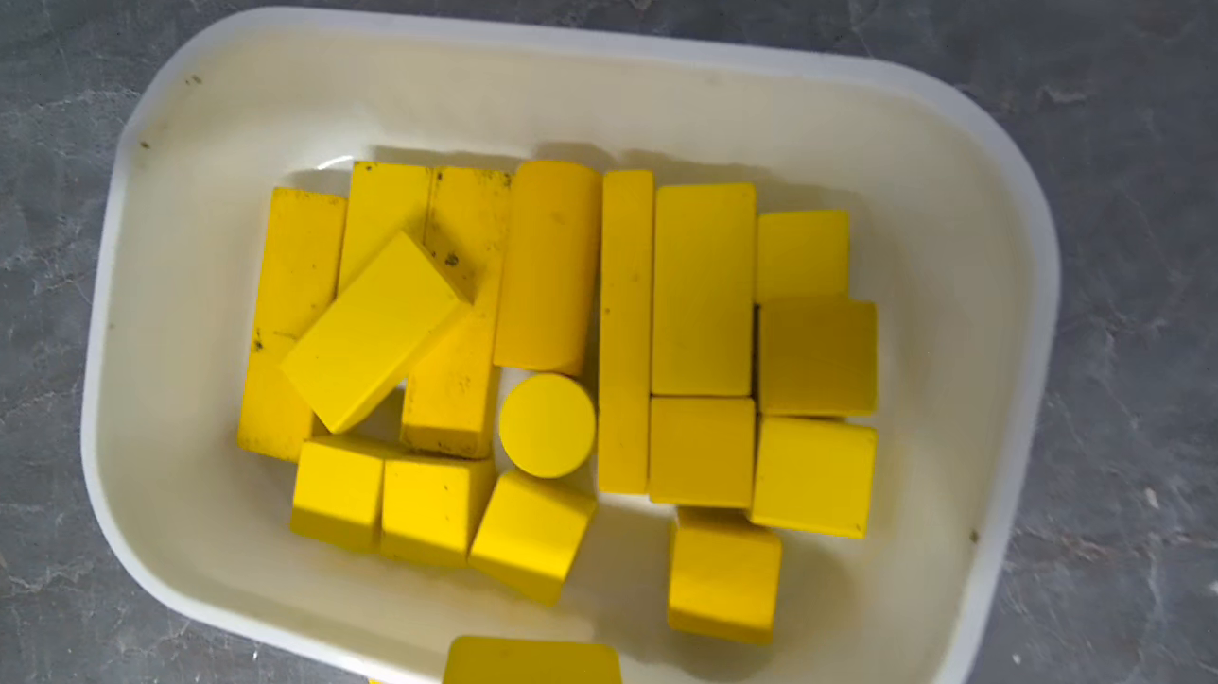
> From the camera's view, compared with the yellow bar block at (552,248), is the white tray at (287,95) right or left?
left
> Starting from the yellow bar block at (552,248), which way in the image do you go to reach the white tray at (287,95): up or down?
up
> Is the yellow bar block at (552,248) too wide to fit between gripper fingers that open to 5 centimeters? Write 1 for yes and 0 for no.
0
